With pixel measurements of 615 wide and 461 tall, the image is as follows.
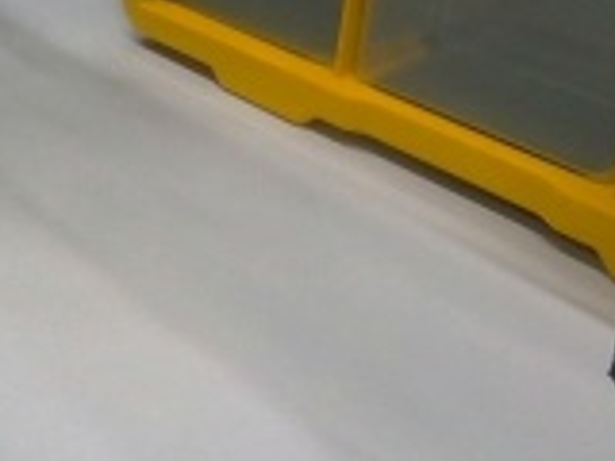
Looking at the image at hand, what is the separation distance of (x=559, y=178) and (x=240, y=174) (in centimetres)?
11.6

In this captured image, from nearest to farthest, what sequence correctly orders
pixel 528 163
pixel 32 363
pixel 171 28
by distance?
pixel 32 363
pixel 528 163
pixel 171 28

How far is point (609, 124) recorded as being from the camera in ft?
0.973

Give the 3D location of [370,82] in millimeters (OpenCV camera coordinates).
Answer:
(25, -62, 354)

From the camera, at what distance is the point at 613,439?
23.8 cm

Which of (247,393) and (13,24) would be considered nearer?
(247,393)

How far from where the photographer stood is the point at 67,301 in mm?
254

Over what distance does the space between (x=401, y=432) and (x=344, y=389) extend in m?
0.020

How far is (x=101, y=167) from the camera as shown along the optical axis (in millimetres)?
323

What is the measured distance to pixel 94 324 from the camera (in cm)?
24.6

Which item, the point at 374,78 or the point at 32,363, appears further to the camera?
the point at 374,78

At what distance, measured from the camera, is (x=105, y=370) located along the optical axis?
23.1cm

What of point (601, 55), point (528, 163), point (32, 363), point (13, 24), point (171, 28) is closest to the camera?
point (32, 363)

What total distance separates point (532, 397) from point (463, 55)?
0.135 m

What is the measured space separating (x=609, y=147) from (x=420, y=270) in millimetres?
77

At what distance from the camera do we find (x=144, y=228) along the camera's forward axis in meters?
0.292

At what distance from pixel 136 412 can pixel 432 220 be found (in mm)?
145

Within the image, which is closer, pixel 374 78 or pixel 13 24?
pixel 374 78

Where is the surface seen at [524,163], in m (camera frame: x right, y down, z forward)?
(0.077, -0.025, 0.313)

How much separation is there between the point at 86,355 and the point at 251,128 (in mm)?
157

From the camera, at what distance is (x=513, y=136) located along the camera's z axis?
12.66 inches

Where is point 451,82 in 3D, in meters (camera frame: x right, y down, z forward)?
(0.054, -0.057, 0.330)

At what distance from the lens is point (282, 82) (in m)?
0.366
